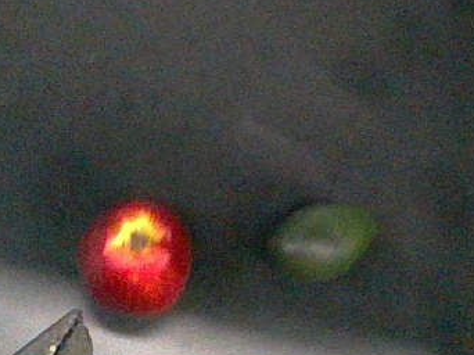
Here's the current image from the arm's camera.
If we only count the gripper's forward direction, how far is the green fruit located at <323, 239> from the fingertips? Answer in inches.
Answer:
About 9.8 inches.
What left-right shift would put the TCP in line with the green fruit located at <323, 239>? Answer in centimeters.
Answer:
Looks like 3.5 centimeters to the right.
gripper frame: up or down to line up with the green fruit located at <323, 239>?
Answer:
Go down.
